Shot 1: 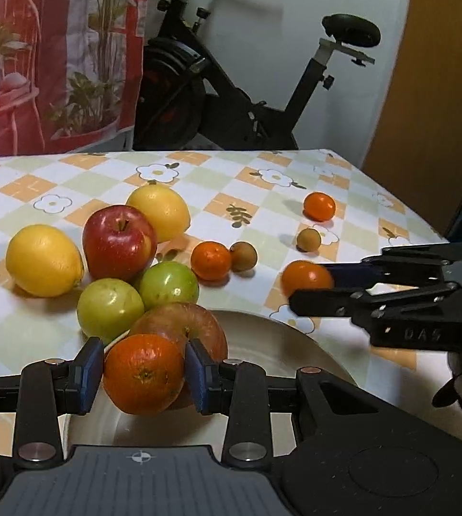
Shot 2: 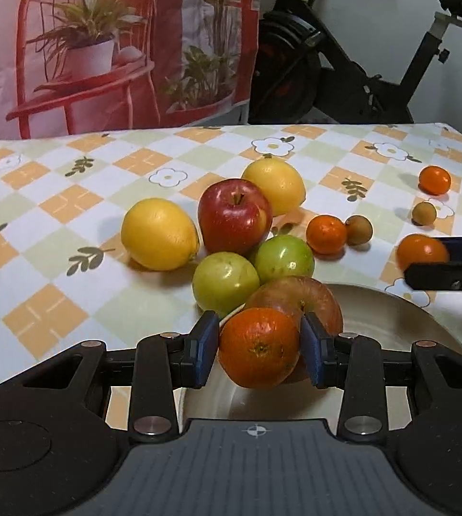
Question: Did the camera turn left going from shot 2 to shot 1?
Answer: no

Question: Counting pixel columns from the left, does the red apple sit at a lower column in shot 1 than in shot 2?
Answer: yes

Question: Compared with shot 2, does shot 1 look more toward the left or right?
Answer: right

